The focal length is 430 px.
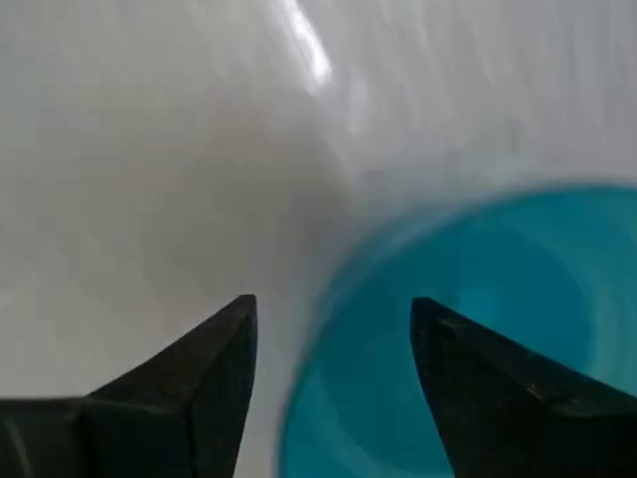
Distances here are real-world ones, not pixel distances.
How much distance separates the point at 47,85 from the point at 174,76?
0.108ft

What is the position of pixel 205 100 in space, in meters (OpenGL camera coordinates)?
(-0.030, 0.037, -0.112)

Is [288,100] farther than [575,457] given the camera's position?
Yes

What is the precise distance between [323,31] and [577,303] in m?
0.118

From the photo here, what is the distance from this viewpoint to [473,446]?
76 mm

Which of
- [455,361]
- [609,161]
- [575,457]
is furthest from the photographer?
[609,161]

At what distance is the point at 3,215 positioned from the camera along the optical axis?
0.363 ft

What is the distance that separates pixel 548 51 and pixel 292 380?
120mm

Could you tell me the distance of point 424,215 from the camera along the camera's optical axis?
0.129 m

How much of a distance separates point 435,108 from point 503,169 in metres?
0.027

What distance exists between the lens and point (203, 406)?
0.202 feet

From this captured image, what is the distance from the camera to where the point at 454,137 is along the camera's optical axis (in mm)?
122

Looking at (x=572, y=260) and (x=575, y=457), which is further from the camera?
(x=572, y=260)

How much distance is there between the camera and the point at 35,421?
0.107 feet

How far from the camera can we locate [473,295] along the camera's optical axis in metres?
0.140

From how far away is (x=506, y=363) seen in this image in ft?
0.229

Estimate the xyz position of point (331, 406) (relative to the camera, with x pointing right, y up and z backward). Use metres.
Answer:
(0.004, -0.055, -0.141)
